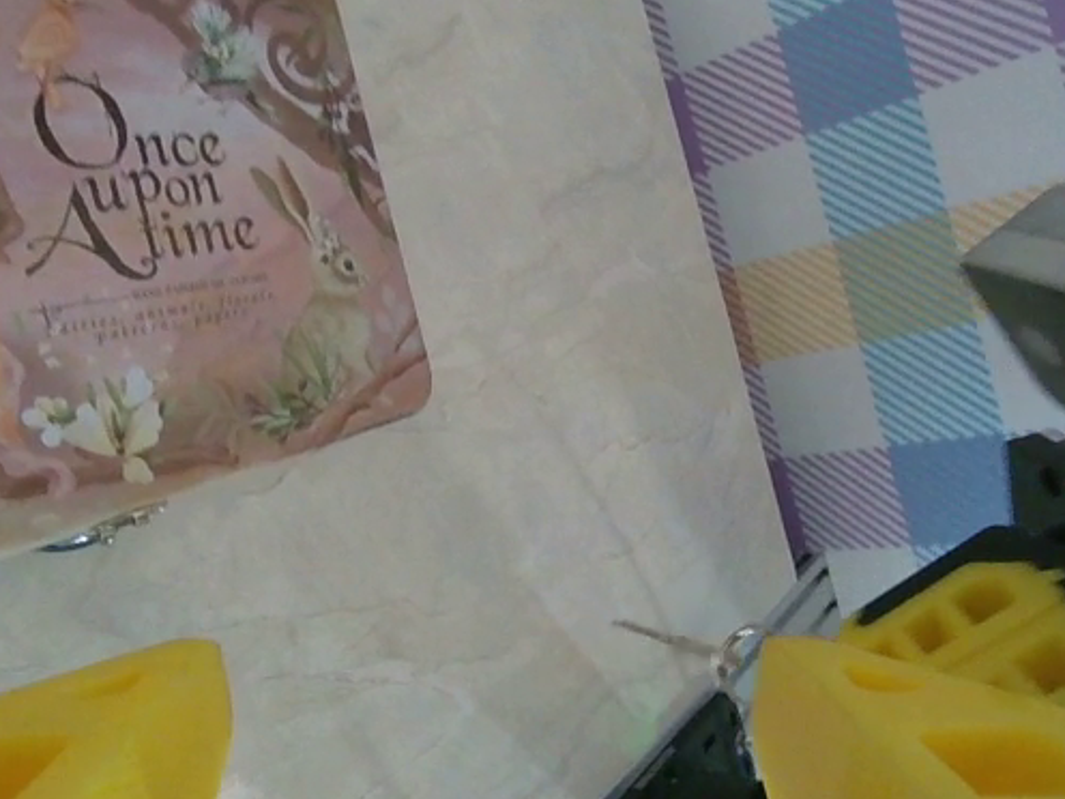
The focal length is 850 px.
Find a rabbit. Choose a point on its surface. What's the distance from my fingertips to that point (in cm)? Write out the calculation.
Where the fingertips would meet: pixel (490, 682), depth ≈ 9.3 cm
Rabbit: pixel (331, 333), depth ≈ 28.9 cm
Forward = object depth - fingertip depth = 28.9 - 9.3 = 19.6 cm
Right of the fingertips ≈ -5.3 cm
Down from the fingertips ≈ -4.5 cm
Straight-line distance = sqrt(forward^2 + right^2 + down^2) = sqrt(19.6^2 + (-5.3)^2 + (-4.5)^2) = 20.8 cm
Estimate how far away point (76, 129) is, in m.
0.237
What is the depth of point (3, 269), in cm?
21.7
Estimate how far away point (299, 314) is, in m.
0.282
